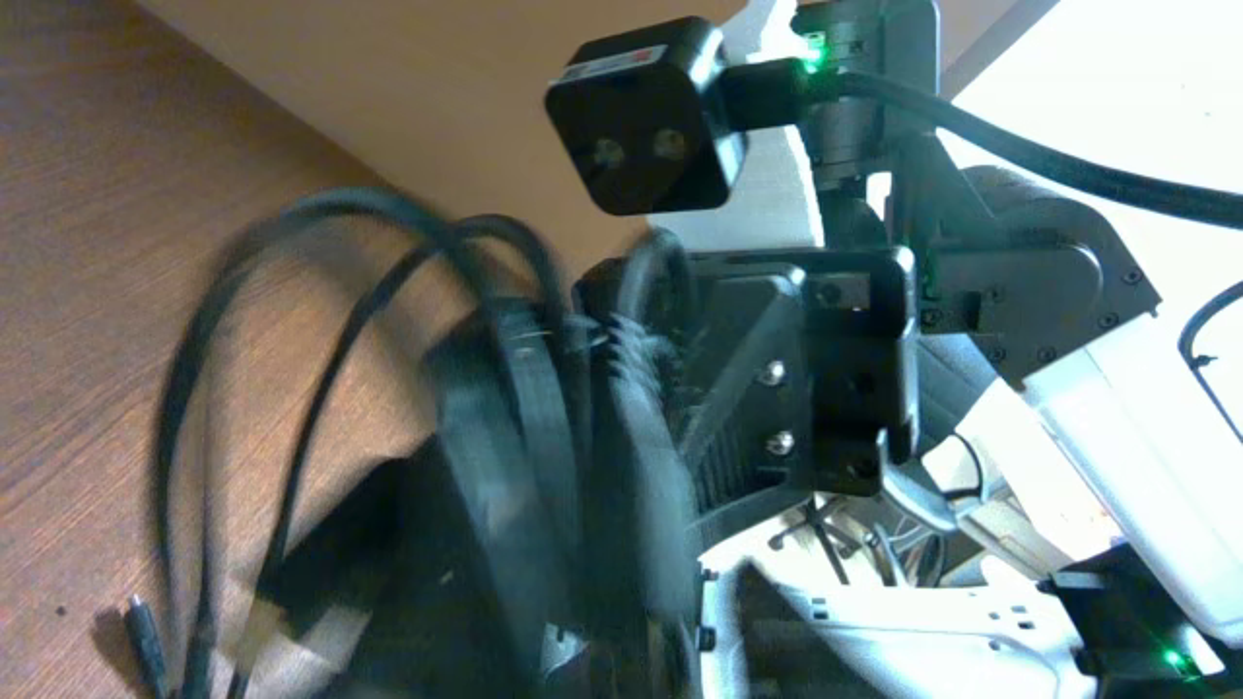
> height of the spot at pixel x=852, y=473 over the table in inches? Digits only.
13.7
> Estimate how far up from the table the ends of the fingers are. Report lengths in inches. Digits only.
13.5
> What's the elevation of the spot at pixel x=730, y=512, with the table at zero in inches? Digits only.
13.0
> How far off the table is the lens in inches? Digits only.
16.1
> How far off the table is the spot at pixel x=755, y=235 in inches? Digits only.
14.7
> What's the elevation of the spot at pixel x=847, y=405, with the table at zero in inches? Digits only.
14.1
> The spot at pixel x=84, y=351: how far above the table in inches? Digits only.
0.0
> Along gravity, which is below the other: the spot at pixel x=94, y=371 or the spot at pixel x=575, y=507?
spot at pixel x=94, y=371
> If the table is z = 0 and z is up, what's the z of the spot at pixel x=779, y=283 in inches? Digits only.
14.7
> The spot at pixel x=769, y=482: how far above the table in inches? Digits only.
13.2
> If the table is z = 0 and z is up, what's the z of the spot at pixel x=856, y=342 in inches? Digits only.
14.7
